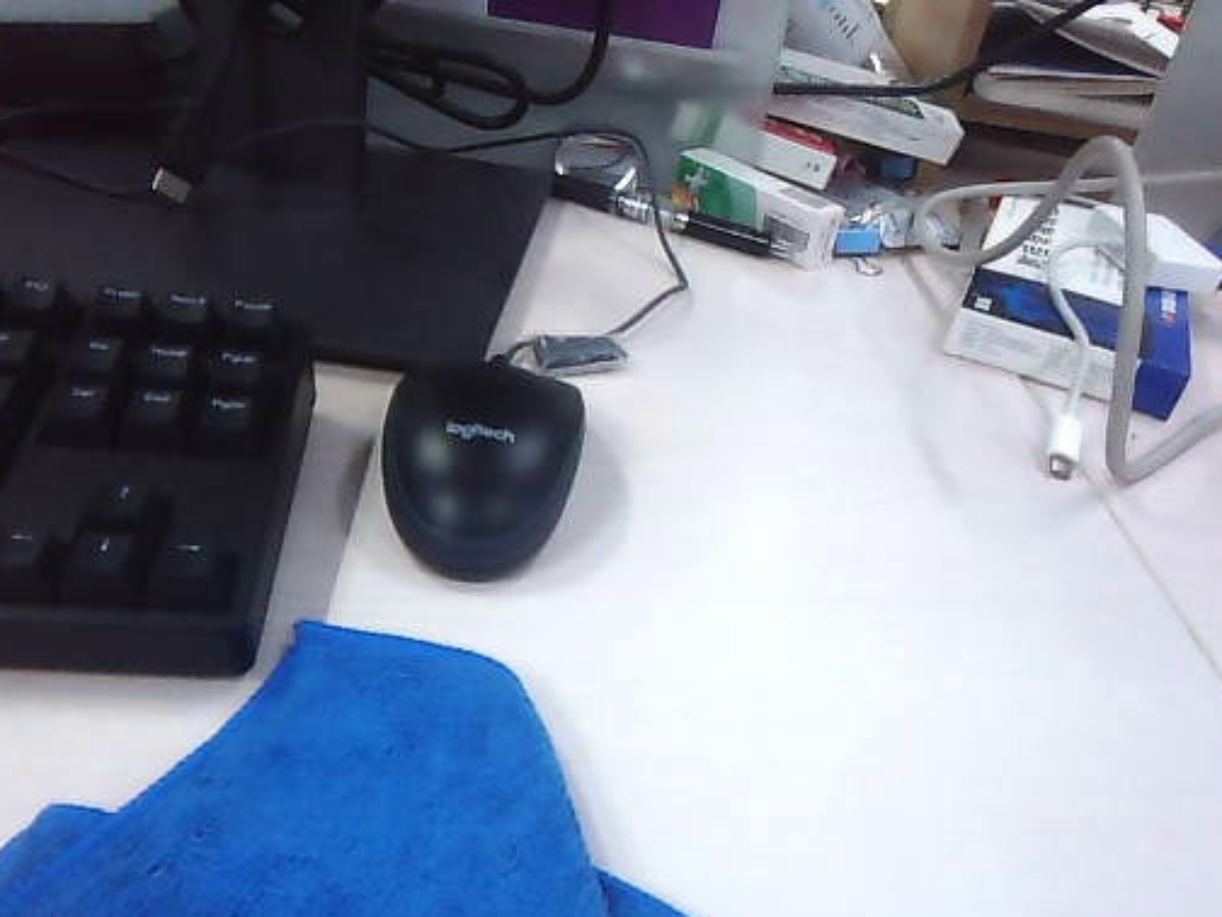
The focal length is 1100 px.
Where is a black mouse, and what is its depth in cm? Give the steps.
Position in the image: (483, 437)
Edges: (383, 437), (565, 497)
Apparent size = sqrt((565 - 383)^2 + (497 - 437)^2) = 192 px
Real size ≈ 5.7 cm
Depth = focal length * real size / apparent size = 1100 * 5.7 / 192 = 32.7 cm
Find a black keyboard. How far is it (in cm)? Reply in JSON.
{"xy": [40, 474], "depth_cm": 28.8}
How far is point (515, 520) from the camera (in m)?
0.313
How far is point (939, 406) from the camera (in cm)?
44.6
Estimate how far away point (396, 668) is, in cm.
27.2
